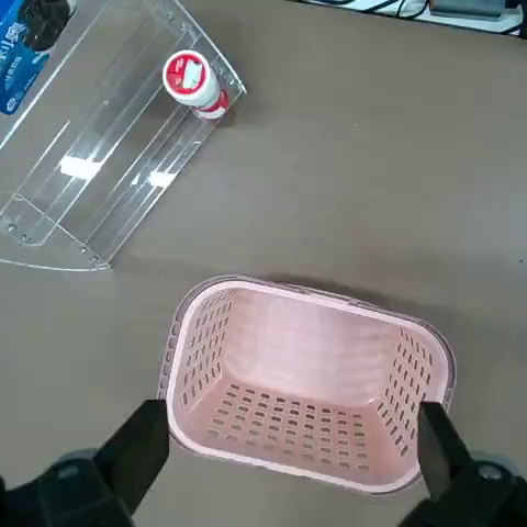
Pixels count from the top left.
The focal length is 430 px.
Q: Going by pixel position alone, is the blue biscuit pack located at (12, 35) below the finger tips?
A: no
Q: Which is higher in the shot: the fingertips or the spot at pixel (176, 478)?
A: the fingertips
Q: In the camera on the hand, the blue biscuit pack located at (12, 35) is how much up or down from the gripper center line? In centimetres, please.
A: 21.3 centimetres up
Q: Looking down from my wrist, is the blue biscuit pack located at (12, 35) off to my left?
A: yes
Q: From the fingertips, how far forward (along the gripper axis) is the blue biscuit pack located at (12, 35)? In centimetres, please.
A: approximately 20.7 centimetres
